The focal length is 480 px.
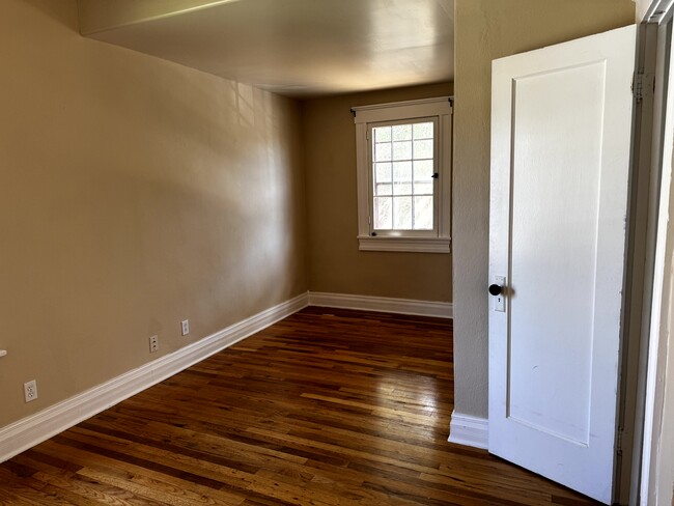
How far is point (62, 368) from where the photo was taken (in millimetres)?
2885

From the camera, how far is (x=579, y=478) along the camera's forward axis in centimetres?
214

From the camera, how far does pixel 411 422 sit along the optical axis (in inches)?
111

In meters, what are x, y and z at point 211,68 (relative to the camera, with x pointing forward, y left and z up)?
(3.88, 1.03, 1.50)

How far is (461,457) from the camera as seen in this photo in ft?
8.01

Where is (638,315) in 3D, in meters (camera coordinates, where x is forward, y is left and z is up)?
(1.94, -1.23, -0.26)

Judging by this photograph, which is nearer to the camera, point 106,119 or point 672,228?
point 672,228

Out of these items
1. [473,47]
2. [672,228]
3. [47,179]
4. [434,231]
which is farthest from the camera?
[434,231]

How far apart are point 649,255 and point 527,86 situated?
872 millimetres

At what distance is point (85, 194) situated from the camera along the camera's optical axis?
9.79 ft

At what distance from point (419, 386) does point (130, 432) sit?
1.88 meters

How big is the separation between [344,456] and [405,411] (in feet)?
2.06

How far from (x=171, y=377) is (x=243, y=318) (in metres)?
1.06

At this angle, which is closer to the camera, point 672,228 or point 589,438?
point 672,228

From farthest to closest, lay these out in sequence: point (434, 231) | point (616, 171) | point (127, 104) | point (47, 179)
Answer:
1. point (434, 231)
2. point (127, 104)
3. point (47, 179)
4. point (616, 171)

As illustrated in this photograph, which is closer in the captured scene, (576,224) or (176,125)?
(576,224)

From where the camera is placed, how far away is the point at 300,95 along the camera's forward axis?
517 cm

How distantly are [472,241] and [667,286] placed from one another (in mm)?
1229

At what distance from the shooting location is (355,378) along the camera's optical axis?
3.50 m

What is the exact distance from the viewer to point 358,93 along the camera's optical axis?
5156mm

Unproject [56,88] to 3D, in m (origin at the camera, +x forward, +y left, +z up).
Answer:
(2.79, 1.65, 0.97)

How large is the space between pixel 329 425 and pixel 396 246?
2.76 metres

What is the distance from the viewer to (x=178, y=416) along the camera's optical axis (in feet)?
9.83
